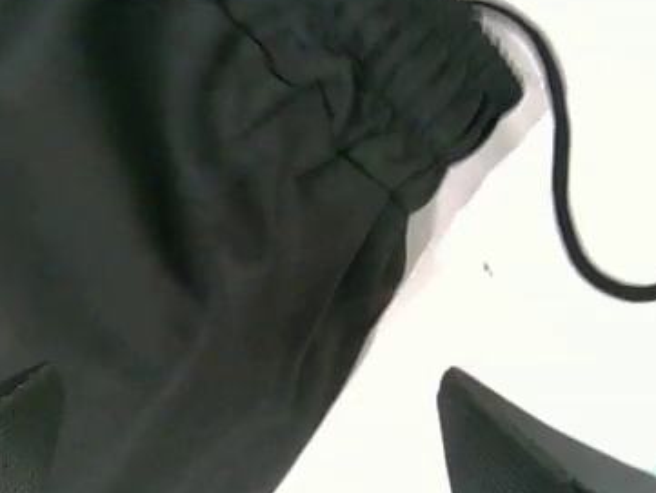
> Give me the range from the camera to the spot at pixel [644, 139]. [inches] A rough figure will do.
I'd say 8 inches.
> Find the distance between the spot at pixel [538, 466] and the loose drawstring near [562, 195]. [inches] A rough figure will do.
I'd say 5 inches.
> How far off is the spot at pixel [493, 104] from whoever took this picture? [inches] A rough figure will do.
Looks like 8 inches.
